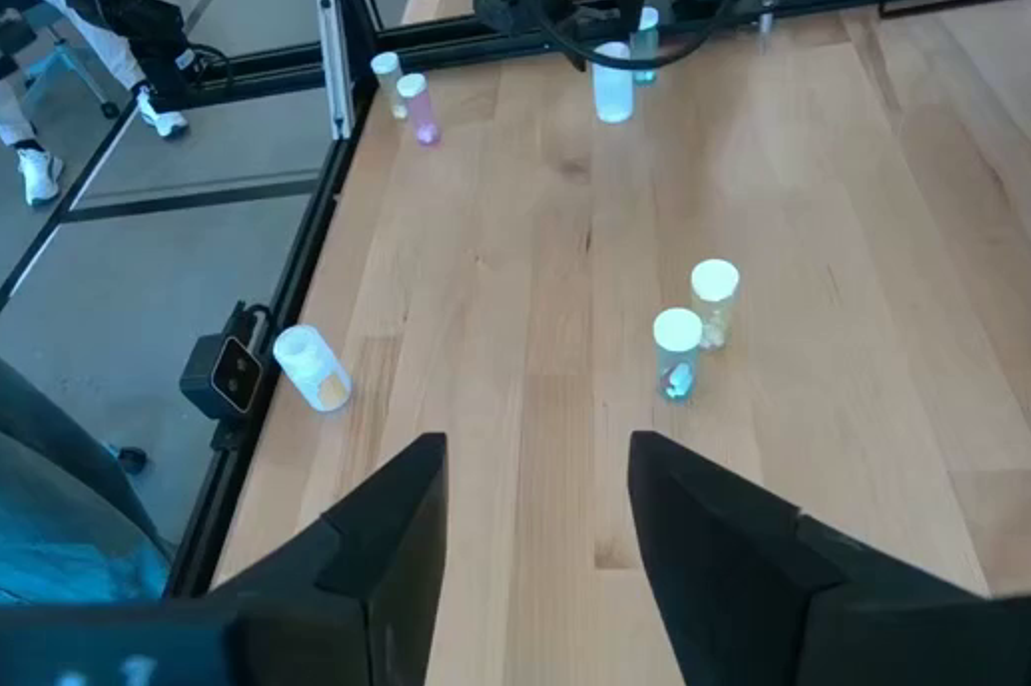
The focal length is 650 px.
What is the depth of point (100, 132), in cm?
267.6
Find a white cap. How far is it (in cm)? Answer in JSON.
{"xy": [716, 278], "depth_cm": 38.0}
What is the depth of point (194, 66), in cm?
76.7
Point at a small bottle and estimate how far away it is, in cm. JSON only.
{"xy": [304, 353], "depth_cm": 42.1}
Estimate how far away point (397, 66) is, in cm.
62.0
